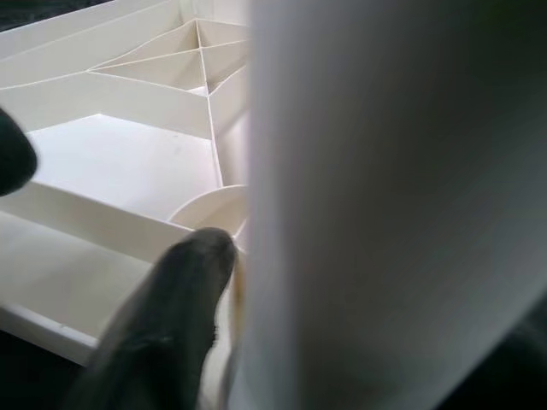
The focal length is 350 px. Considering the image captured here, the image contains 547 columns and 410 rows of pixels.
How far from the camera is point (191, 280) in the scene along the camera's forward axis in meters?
0.07

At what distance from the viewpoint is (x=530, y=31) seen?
0.336ft

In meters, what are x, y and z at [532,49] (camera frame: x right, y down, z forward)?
(0.080, -0.046, 0.106)

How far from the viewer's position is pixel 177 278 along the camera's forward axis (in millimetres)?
67

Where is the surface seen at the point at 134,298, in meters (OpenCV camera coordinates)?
(-0.029, 0.021, 0.074)

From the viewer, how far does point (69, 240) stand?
166mm

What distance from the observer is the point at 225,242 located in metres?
0.10

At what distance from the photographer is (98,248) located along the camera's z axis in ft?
0.54

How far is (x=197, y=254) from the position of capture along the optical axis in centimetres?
7.3

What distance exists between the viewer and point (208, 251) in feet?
0.25

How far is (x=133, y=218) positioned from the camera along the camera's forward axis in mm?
146
